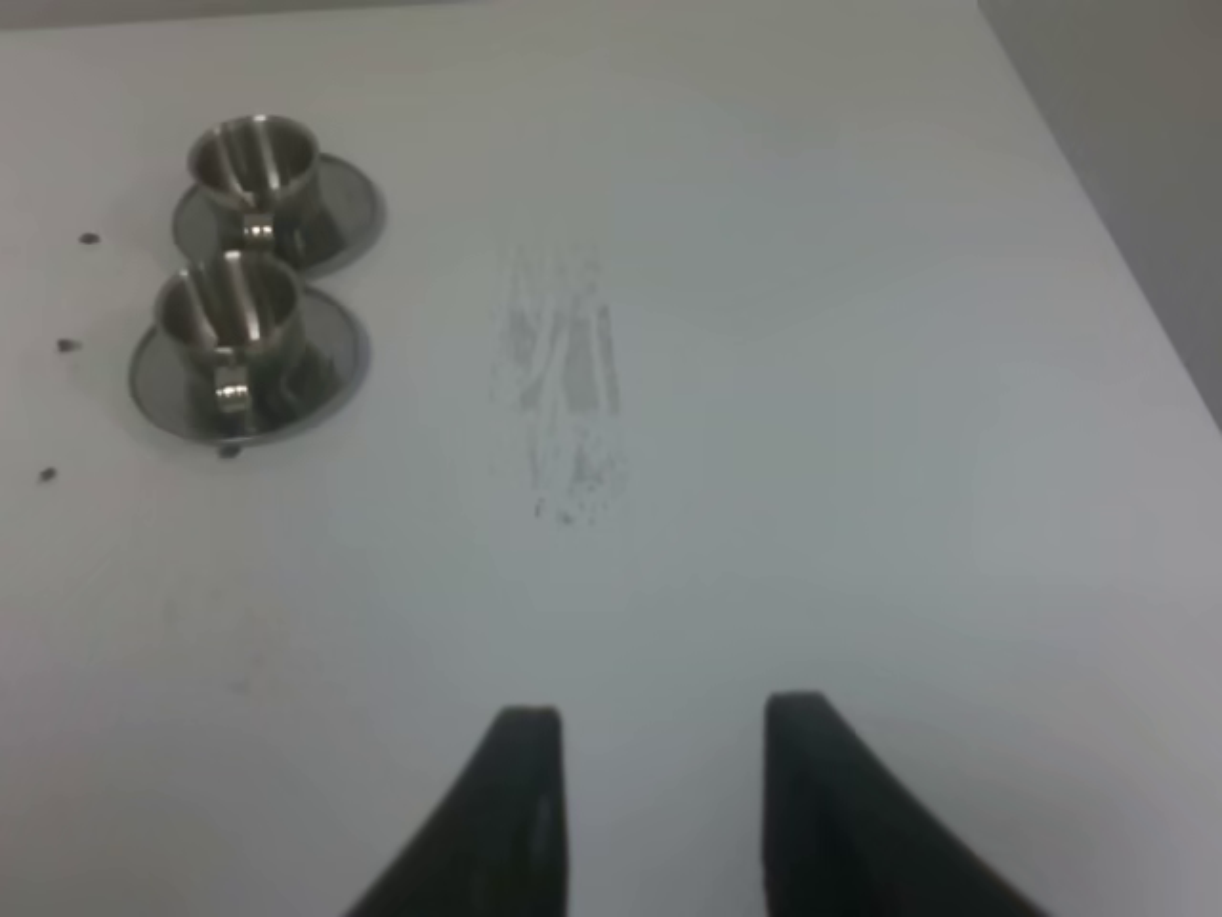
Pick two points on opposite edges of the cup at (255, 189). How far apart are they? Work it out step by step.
True size ≈ 5.0 cm
Edge pixels: (204, 191), (320, 187)
Size in the image = √((320 − 204)² + (191 − 187)²) = 116 px
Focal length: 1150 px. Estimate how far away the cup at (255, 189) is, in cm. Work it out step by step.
Depth = focal length × true size ÷ size in the image = 1150 × 5.0 ÷ 116 = 49.6 cm
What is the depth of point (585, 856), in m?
0.36
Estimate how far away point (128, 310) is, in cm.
51.6
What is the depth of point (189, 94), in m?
0.62
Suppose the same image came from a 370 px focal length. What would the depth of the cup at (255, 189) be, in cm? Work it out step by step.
Depth = focal length × true size ÷ size in the image = 370 × 5.0 ÷ 116 = 15.9 cm
